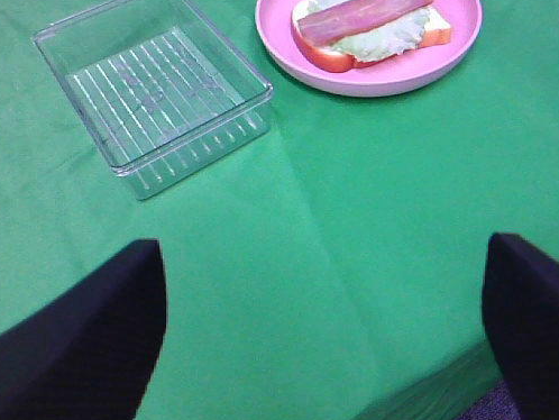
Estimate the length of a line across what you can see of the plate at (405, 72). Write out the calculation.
Real size ≈ 20.7 cm
Edges: (256, 19), (480, 19)
Apparent size = 480 - 256 = 224 px
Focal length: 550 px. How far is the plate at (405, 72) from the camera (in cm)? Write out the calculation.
Depth = focal length * real size / apparent size = 550 * 20.7 / 224 = 50.8 cm
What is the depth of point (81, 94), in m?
0.50
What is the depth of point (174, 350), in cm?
35.4
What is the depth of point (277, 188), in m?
0.43
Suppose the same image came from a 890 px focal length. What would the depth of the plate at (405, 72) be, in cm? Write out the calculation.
Depth = focal length * real size / apparent size = 890 * 20.7 / 224 = 82.2 cm
